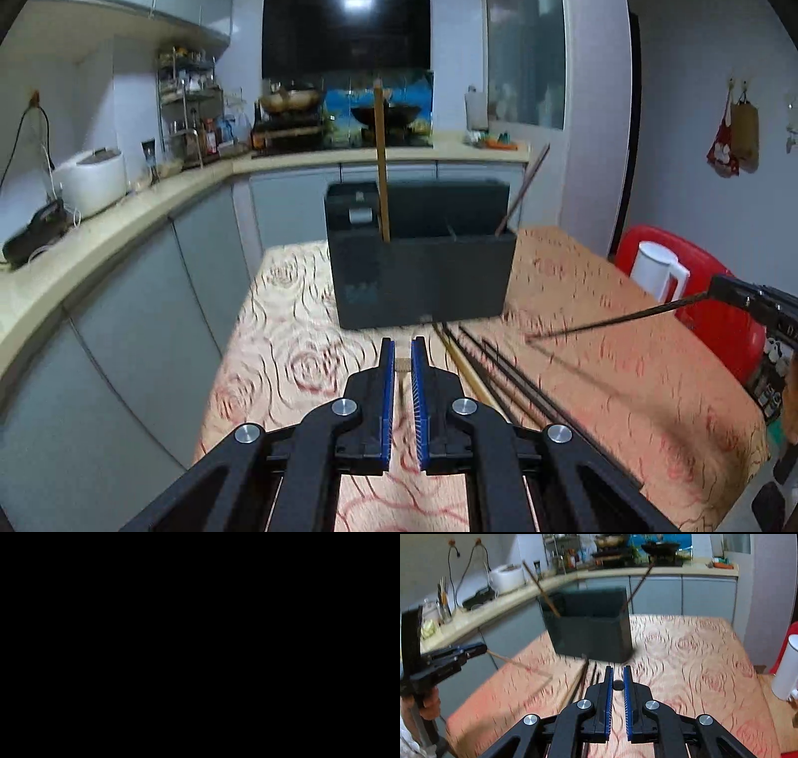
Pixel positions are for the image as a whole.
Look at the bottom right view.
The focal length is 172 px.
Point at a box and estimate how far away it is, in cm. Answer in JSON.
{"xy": [591, 633], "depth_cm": 37.5}
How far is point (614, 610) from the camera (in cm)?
37.8
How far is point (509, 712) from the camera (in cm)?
27.0
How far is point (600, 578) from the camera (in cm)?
124.9
